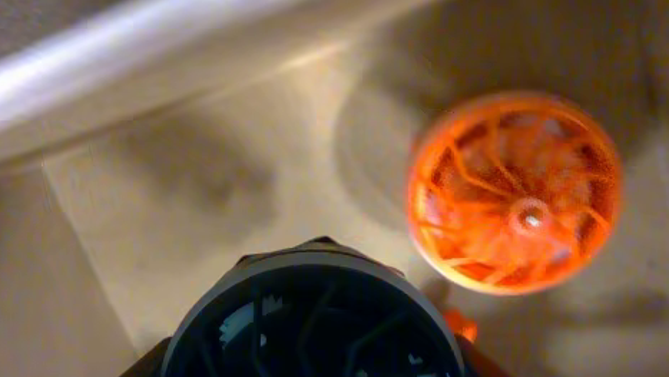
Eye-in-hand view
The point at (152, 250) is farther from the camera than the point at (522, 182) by 46 millimetres.
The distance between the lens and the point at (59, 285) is 166 millimetres.
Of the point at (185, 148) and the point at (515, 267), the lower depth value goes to the point at (515, 267).
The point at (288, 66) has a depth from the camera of 137 millimetres.
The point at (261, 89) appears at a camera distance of 139 millimetres.
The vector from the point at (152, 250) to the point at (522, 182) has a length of 118 millimetres.
